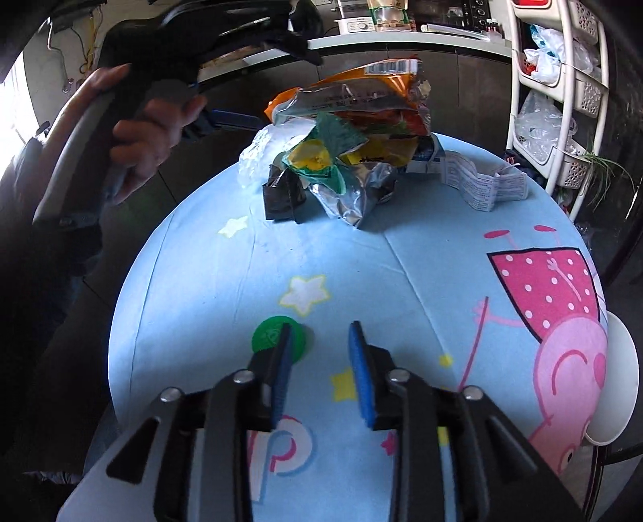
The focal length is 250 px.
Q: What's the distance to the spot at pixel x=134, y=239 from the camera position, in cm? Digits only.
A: 45.7
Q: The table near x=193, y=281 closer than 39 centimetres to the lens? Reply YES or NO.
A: YES
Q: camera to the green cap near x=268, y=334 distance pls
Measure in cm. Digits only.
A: 16.3
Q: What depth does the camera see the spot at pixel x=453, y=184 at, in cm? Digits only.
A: 23.6
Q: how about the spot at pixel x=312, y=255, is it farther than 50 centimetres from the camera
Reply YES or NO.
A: NO
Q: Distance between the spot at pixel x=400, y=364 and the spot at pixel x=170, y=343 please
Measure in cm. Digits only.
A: 18.4
